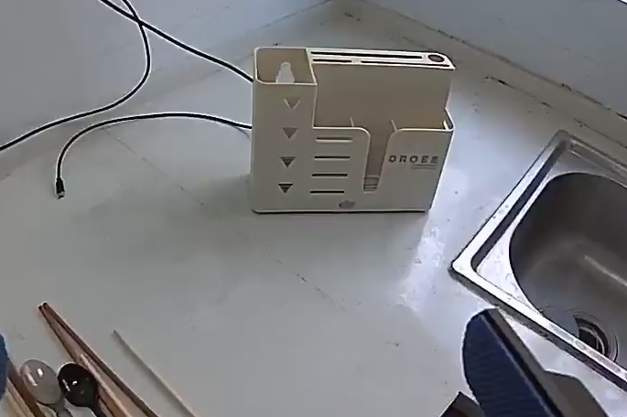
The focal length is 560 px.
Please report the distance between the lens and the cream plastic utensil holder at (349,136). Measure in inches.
22.1 inches
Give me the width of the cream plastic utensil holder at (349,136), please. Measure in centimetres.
20.9 centimetres
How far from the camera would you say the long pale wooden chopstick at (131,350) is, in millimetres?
492 millimetres
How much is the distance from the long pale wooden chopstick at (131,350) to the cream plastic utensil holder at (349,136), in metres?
0.298 metres
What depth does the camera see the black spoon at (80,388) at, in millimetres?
448 millimetres
